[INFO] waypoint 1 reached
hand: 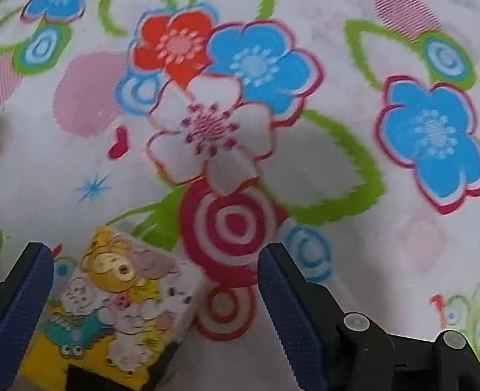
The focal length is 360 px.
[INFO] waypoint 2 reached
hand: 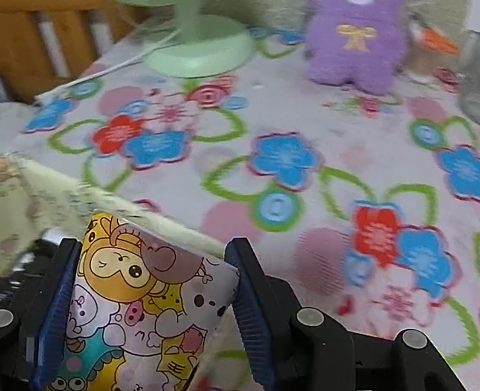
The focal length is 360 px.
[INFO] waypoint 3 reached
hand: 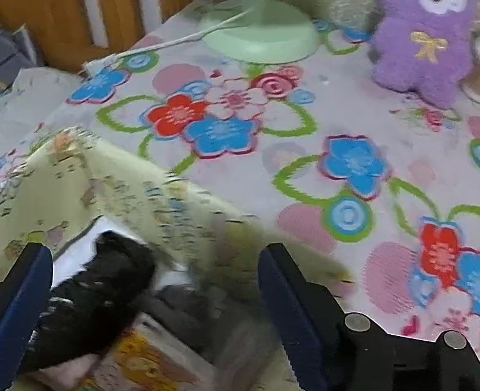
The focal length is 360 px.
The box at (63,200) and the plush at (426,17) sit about 43.3 centimeters from each other.
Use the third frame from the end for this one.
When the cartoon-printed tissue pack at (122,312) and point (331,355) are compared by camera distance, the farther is the cartoon-printed tissue pack at (122,312).
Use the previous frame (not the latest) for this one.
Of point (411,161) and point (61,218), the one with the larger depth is point (411,161).
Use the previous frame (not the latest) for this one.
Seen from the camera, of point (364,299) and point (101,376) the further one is point (364,299).
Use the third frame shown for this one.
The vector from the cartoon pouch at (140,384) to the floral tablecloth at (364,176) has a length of 26.9 centimeters.
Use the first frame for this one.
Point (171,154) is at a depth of 18.0 centimeters.
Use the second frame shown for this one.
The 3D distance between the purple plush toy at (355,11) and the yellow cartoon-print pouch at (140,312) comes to 42.8 centimeters.
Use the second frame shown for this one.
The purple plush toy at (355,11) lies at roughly 39.3 centimeters from the camera.
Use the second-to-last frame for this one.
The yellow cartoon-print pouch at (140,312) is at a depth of 9.7 centimeters.
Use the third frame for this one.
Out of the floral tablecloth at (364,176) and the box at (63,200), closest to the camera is the box.
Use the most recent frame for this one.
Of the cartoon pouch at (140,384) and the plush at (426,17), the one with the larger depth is the plush.
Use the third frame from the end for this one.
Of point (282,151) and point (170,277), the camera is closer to point (170,277).
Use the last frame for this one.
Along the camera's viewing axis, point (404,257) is 28.9 centimeters out.
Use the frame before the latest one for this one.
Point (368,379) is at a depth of 7.7 centimeters.
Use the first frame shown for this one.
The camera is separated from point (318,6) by 22.2 centimeters.
